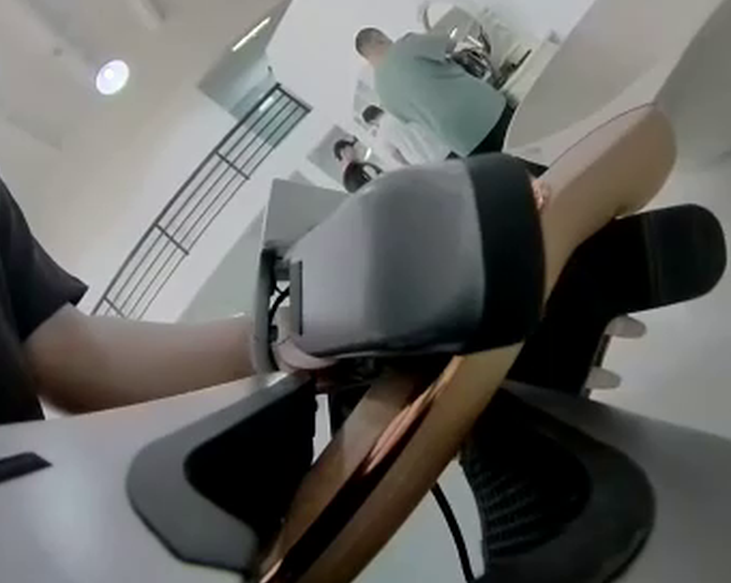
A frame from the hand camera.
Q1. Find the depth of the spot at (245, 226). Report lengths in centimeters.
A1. 475.7 centimeters

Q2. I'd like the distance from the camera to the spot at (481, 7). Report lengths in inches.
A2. 55.7 inches

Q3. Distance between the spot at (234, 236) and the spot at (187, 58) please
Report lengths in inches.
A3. 136.3 inches

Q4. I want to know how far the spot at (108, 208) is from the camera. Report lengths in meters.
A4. 4.507 meters

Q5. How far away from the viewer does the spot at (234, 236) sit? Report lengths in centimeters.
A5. 475.8 centimeters

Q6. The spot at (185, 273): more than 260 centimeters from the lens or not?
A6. Yep

